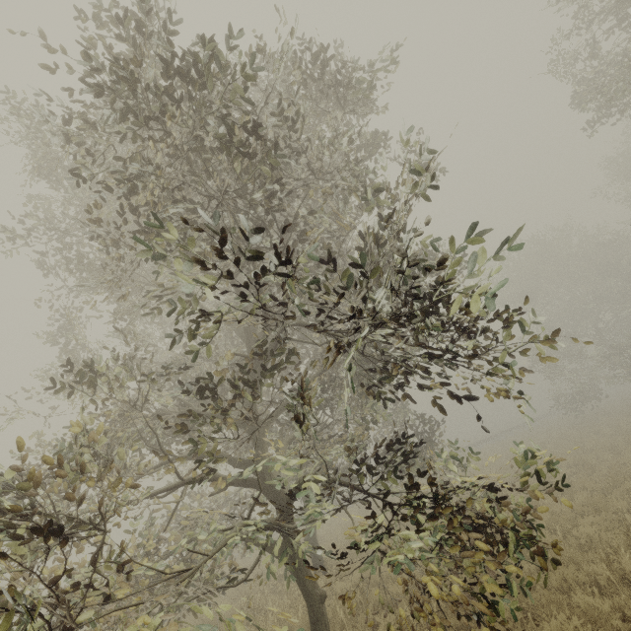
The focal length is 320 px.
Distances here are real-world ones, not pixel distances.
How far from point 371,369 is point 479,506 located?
257 cm

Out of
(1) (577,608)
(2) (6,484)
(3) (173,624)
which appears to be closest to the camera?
(3) (173,624)

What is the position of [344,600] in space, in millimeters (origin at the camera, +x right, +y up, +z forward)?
(375, -3675, 4062)

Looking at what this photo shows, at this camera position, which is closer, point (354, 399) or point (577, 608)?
point (577, 608)

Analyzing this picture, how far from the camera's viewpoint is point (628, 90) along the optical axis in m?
8.88

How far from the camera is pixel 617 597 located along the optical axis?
530cm

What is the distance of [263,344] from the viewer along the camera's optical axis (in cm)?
502

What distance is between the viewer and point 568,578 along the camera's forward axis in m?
5.97

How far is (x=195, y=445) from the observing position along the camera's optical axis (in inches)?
182

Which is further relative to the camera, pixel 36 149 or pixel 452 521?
pixel 36 149

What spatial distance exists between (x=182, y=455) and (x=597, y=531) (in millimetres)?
10012

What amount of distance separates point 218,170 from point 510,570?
7.53 meters

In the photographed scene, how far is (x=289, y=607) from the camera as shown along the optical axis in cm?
890

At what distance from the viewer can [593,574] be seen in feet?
20.5

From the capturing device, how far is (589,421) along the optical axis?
2592cm

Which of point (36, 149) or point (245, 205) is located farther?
point (36, 149)

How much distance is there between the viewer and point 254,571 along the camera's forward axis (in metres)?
14.4

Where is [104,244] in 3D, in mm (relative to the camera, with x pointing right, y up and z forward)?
(-3121, 1055, 4656)

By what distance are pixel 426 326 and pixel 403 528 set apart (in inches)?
518

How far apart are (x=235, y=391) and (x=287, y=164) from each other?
3798 mm

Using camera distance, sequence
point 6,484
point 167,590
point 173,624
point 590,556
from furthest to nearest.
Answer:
point 590,556
point 6,484
point 167,590
point 173,624

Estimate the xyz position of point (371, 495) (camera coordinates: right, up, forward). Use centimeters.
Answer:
(96, -309, 542)

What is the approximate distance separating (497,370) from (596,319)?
3161 centimetres
